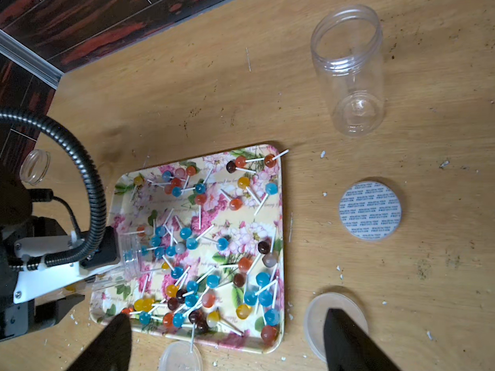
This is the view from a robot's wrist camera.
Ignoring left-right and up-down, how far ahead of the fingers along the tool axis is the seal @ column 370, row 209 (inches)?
5.9
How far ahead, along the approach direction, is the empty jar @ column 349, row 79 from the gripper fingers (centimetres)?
16.4
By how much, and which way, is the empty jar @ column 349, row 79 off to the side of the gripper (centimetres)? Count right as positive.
+10.1
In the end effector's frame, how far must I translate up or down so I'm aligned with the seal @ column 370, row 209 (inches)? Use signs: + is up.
-2.1
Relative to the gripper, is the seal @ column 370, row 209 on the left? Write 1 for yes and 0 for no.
0
